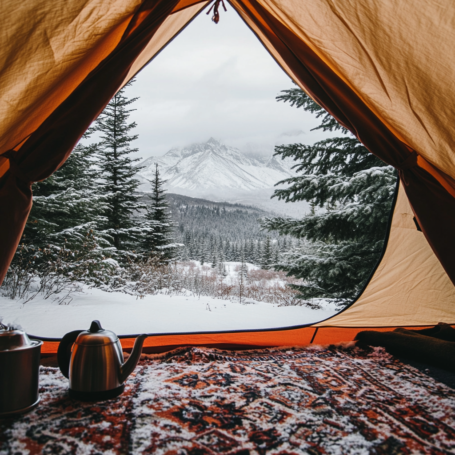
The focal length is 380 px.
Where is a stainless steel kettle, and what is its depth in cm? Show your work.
Position in the image: (96, 362)
Edge pixels: (58, 363), (137, 362)
Apparent span = √((137 − 58)² + (363 − 362)²) = 79 px
True span ≈ 19.2 cm
Depth = focal length × true span / apparent span = 380 × 19.2 / 79 = 92.4 cm
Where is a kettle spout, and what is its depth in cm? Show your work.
Position in the image: (132, 359)
Edge pixels: (120, 383), (144, 334)
Apparent span = √((144 − 120)² + (383 − 334)²) = 55 px
True span ≈ 13.7 cm
Depth = focal length × true span / apparent span = 380 × 13.7 / 55 = 94.7 cm
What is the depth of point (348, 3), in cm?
110.8
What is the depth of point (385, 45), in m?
1.123
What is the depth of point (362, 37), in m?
1.143
